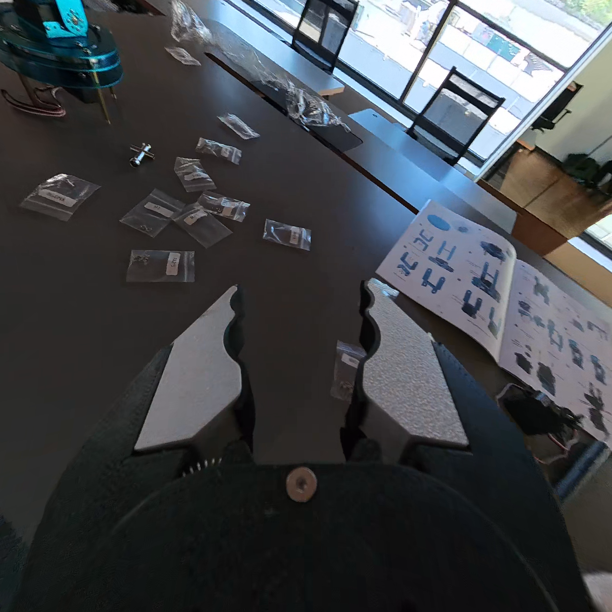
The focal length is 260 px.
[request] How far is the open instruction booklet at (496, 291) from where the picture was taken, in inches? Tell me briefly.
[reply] 16.1 inches.
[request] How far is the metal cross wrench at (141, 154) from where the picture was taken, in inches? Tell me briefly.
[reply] 12.9 inches.
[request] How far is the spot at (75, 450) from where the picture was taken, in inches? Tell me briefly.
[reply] 6.9 inches.
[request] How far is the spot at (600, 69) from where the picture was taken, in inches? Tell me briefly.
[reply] 90.8 inches.
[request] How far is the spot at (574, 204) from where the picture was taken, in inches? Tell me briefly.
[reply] 88.3 inches.
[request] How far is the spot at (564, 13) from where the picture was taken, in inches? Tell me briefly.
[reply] 79.9 inches.
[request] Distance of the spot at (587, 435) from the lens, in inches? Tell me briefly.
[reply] 13.0 inches.
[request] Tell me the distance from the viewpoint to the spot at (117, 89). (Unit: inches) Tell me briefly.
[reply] Somewhere near 15.4 inches.
